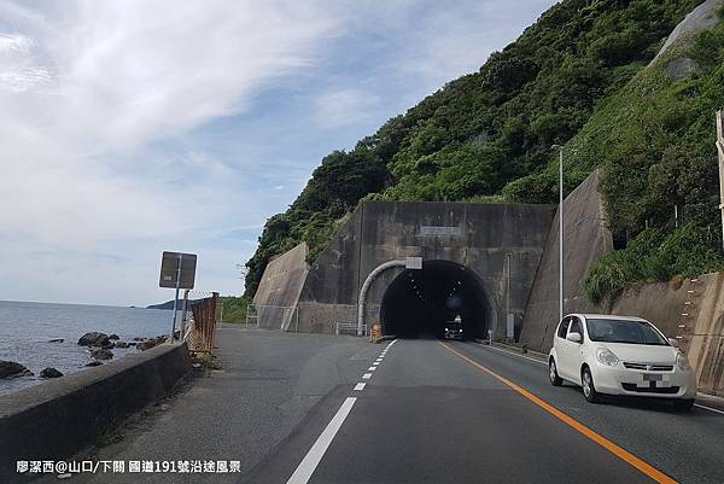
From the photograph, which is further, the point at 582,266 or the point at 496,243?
the point at 496,243

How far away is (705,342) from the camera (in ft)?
50.5

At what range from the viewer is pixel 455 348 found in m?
32.1

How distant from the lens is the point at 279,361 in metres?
18.5

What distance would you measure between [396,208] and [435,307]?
30776 mm

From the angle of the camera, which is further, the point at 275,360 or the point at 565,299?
the point at 565,299

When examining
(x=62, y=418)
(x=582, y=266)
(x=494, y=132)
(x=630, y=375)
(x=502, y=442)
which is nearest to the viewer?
(x=62, y=418)

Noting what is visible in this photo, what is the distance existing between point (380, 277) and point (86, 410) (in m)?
38.7

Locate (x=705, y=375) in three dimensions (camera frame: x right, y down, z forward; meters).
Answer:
(8.07, 3.15, 14.72)

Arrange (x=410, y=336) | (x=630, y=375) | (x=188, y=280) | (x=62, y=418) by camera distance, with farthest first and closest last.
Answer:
(x=410, y=336) → (x=188, y=280) → (x=630, y=375) → (x=62, y=418)

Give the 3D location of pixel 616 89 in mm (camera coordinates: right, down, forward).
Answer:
(23479, -14054, 57875)

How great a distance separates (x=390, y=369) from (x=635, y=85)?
35.0 m

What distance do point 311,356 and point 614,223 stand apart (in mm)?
16306

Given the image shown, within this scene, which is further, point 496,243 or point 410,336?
point 410,336

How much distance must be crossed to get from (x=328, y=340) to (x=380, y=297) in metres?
11.6

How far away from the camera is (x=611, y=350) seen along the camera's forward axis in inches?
443

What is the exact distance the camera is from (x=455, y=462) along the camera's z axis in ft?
21.6

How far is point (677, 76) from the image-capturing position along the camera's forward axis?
36.5 m

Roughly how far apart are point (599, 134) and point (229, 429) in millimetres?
40943

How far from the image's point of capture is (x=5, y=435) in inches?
201

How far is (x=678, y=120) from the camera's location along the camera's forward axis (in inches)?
1056

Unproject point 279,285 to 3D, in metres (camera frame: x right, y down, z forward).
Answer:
(-7.86, 4.13, 59.53)

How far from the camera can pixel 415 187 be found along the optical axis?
220 feet
